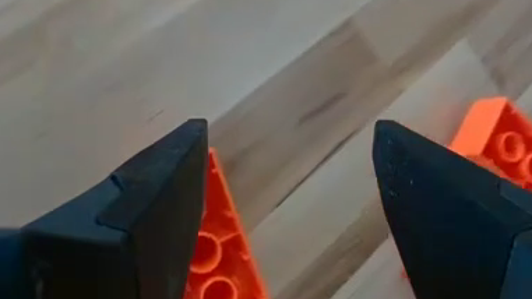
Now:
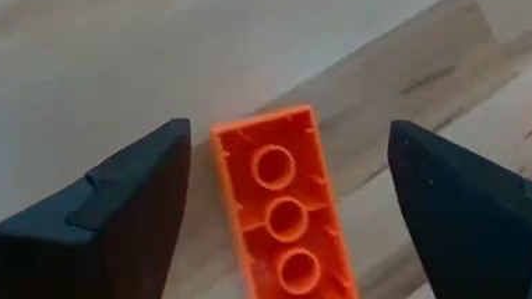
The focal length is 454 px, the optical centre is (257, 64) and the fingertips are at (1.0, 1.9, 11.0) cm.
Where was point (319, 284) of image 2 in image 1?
out of view
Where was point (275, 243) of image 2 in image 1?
[194, 275]
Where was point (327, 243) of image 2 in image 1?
[243, 268]
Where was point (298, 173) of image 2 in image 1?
[209, 210]
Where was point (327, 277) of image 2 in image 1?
[245, 298]
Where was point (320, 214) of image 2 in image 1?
[233, 242]
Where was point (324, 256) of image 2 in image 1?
[240, 280]
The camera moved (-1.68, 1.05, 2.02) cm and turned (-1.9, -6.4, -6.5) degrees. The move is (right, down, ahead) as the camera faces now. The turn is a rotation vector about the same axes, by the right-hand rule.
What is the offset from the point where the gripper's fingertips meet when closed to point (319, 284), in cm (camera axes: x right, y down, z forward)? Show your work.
Match in image 1: out of view, so can't triangulate
Estimated depth: about 14.0 cm
Right of the camera = (x - centre x) * depth / focal length = (319 - 257) * 14.0 / 454 = 1.9 cm
Down from the camera = (y - centre y) * depth / focal length = (284 - 64) * 14.0 / 454 = 6.8 cm
From the fingertips = (right, down, depth) - fingertips = (1.9, 6.8, 14.0) - (1.0, 1.9, 11.0) = (0.9, 4.9, 3.0) cm
Is that point where the fingertips would close? no
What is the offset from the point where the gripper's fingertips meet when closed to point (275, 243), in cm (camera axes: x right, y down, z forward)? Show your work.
Match in image 1: (194, 275)
Lens distortion: small
Corrected for the turn = (194, 275) rotated by (1.9, 6.4, 6.5) degrees = (224, 249)
Parallax in x = 224 - 275 = -51 px
Pixels from centre = 224 - 257 = -33 px
Depth = (focal length * move right - pixels from centre * move ahead) / parallax = (454 * (-1.68) - (-33) * 2.02) / (-51) = (-762.72 - (-66.66)) / (-51) = -696.06 / (-51) = 13.6 cm
Right of the camera = (x - centre x) * depth / focal length = (275 - 257) * 13.6 / 454 = 0.5 cm
Down from the camera = (y - centre y) * depth / focal length = (243 - 64) * 13.6 / 454 = 5.4 cm
From the fingertips = (right, down, depth) - fingertips = (0.5, 5.4, 13.6) - (1.0, 1.9, 11.0) = (-0.5, 3.5, 2.6) cm
Is that point where the fingertips would close? no
